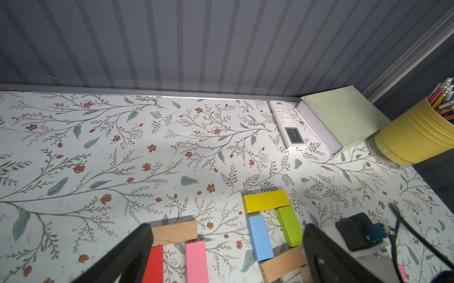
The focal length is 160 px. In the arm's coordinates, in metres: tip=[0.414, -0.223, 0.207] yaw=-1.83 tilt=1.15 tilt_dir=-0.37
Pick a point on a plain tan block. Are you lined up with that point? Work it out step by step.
Plain tan block: pixel (172, 234)
Where the gripper would land, going straight down: (198, 256)
Error right in the image ~ -0.040 m
Error up in the image ~ 0.026 m
Image right, in the arm's axes = (cos(yaw), sin(yaw)) = (cos(-1.83), sin(-1.83)) = (-0.256, -0.967)
Image up, in the arm's axes = (-sin(yaw), cos(yaw)) = (0.967, -0.256)
Move = error right * image right + error up * image up = -0.040 * (-0.256, -0.967) + 0.026 * (0.967, -0.256) = (0.035, 0.032) m
Target = tip + move = (0.414, -0.223) + (0.035, 0.032) = (0.449, -0.191) m
Length of the move = sqrt(0.035**2 + 0.032**2) = 0.047 m
Lined up (within 0.02 m)? 0.047 >= 0.02, so no
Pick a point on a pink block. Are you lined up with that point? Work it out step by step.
Pink block: pixel (196, 252)
Where the gripper would land, going straight down: (198, 256)
Error right in the image ~ -0.003 m
Error up in the image ~ 0.003 m
Image right, in the arm's axes = (cos(yaw), sin(yaw)) = (cos(-1.83), sin(-1.83)) = (-0.256, -0.967)
Image up, in the arm's axes = (-sin(yaw), cos(yaw)) = (0.967, -0.256)
Move = error right * image right + error up * image up = -0.003 * (-0.256, -0.967) + 0.003 * (0.967, -0.256) = (0.004, 0.002) m
Target = tip + move = (0.414, -0.223) + (0.004, 0.002) = (0.418, -0.221) m
Length of the move = sqrt(0.004**2 + 0.002**2) = 0.004 m
Lined up (within 0.02 m)? 0.004 < 0.02, so yes
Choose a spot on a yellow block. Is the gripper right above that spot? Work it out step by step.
Yellow block: pixel (272, 199)
Where the gripper would land, going straight down: (198, 256)
Error right in the image ~ 0.131 m
Error up in the image ~ 0.086 m
Image right, in the arm's axes = (cos(yaw), sin(yaw)) = (cos(-1.83), sin(-1.83)) = (-0.256, -0.967)
Image up, in the arm's axes = (-sin(yaw), cos(yaw)) = (0.967, -0.256)
Move = error right * image right + error up * image up = 0.131 * (-0.256, -0.967) + 0.086 * (0.967, -0.256) = (0.050, -0.149) m
Target = tip + move = (0.414, -0.223) + (0.050, -0.149) = (0.464, -0.372) m
Length of the move = sqrt(0.050**2 + (-0.149)**2) = 0.157 m
Lined up (within 0.02 m)? 0.157 >= 0.02, so no
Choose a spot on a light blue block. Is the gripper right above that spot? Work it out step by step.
Light blue block: pixel (262, 249)
Where the gripper would land, going straight down: (198, 256)
Error right in the image ~ 0.102 m
Error up in the image ~ 0.009 m
Image right, in the arm's axes = (cos(yaw), sin(yaw)) = (cos(-1.83), sin(-1.83)) = (-0.256, -0.967)
Image up, in the arm's axes = (-sin(yaw), cos(yaw)) = (0.967, -0.256)
Move = error right * image right + error up * image up = 0.102 * (-0.256, -0.967) + 0.009 * (0.967, -0.256) = (-0.017, -0.101) m
Target = tip + move = (0.414, -0.223) + (-0.017, -0.101) = (0.397, -0.324) m
Length of the move = sqrt((-0.017)**2 + (-0.101)**2) = 0.102 m
Lined up (within 0.02 m)? 0.102 >= 0.02, so no
